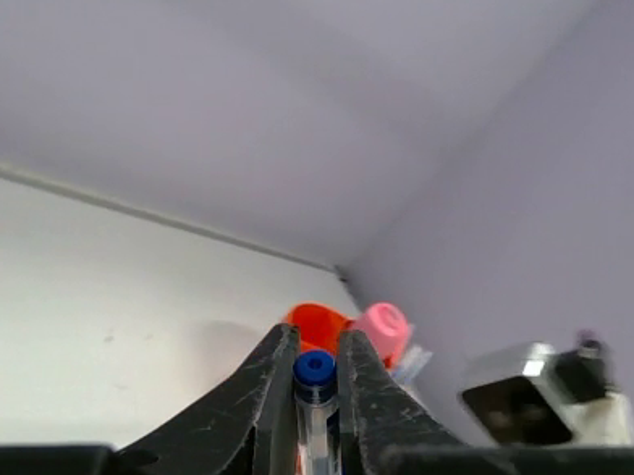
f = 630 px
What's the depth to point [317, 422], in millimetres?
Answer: 129 millimetres
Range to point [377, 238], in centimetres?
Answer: 105.0 centimetres
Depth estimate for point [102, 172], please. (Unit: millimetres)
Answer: 725 millimetres
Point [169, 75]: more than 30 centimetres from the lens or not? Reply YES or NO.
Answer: YES
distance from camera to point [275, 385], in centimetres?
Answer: 10.5 centimetres
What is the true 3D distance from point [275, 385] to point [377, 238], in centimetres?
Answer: 95.1 centimetres
